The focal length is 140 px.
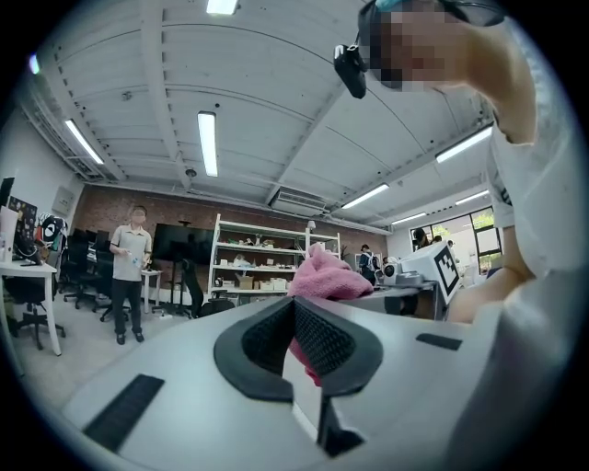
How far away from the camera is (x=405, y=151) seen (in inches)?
72.79

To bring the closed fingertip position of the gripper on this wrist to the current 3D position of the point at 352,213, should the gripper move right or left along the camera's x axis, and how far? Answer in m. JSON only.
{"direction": "right", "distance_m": 2.036}

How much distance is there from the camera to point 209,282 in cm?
217.3

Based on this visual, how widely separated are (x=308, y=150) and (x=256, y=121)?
0.96 metres

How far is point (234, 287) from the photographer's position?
2.63 meters

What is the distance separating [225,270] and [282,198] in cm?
213.2

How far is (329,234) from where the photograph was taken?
450.3 centimetres

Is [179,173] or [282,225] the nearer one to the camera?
[179,173]

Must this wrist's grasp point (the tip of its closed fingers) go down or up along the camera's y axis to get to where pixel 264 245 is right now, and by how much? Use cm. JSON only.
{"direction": "down", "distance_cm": 20.8}

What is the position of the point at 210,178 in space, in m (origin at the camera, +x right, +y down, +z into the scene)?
(-1.962, -1.292, 2.823)

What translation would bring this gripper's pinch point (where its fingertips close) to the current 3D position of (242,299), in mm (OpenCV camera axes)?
(-1049, 1278, 2421)

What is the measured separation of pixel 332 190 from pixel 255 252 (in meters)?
2.47

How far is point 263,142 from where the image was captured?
1965mm

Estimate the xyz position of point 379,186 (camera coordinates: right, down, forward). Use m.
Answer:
(1.680, -0.929, 2.412)

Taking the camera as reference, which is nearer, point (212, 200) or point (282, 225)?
point (212, 200)

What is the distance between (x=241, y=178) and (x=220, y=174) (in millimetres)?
483

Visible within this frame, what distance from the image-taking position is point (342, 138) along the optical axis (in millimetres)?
1844

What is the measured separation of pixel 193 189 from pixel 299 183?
107.56 inches

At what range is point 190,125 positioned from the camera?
1468 millimetres

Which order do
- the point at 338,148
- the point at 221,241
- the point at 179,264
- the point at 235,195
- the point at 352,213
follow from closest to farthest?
the point at 338,148, the point at 179,264, the point at 221,241, the point at 235,195, the point at 352,213

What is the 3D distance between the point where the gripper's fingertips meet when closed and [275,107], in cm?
210.6

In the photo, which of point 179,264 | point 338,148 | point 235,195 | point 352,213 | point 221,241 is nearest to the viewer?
point 338,148

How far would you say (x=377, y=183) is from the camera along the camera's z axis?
2.78 m

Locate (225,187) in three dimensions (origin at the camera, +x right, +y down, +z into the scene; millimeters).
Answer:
(-1751, -1181, 3243)

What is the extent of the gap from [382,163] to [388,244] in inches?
186.68

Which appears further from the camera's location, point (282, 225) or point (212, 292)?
point (282, 225)

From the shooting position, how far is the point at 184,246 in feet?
7.76
